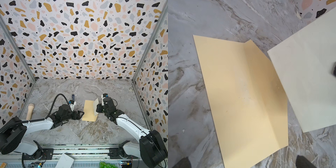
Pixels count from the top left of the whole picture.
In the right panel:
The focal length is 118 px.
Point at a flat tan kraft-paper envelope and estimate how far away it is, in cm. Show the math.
Location: (237, 99)
Endpoints: (233, 41), (262, 160)
Apparent size = √((262 - 233)² + (160 - 41)²) = 122 px
Actual size ≈ 21.9 cm
Distance from the camera = focal length × actual size / apparent size = 118 × 21.9 / 122 = 21.2 cm
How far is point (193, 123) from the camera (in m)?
0.158
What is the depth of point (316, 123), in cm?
16.9
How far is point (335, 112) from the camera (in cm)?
15.7
